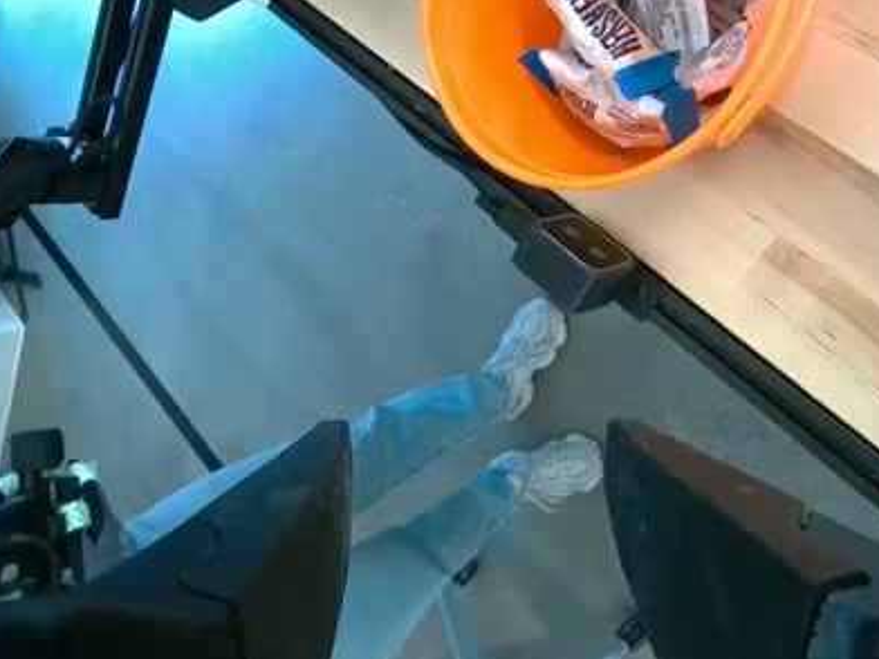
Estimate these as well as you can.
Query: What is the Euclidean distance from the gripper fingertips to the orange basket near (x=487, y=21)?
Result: ~27.2 cm.
